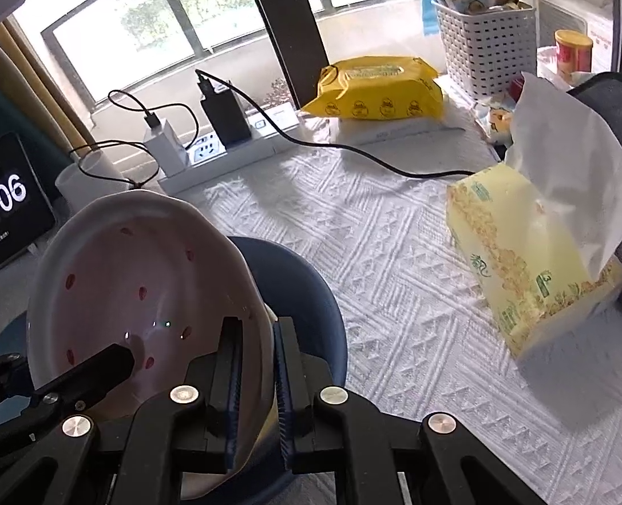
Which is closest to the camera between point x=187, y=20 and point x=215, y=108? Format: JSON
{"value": "point x=215, y=108"}
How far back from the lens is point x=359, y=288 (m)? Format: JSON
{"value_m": 0.260}
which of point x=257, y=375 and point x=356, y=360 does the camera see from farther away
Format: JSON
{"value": "point x=356, y=360"}
